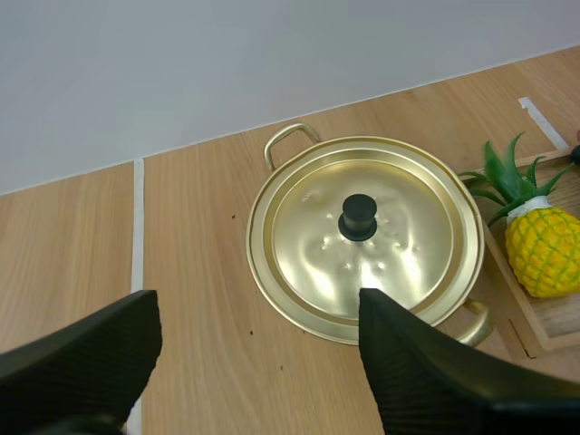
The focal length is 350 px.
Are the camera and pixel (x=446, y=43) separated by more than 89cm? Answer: no
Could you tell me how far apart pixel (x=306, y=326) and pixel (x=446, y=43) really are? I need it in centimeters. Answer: around 34.2cm
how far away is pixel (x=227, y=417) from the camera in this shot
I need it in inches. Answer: around 10.9in
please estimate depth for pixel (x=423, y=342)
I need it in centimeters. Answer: around 7.7cm
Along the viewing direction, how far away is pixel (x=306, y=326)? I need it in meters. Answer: around 0.231m
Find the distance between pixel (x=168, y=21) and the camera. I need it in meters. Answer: around 0.297m
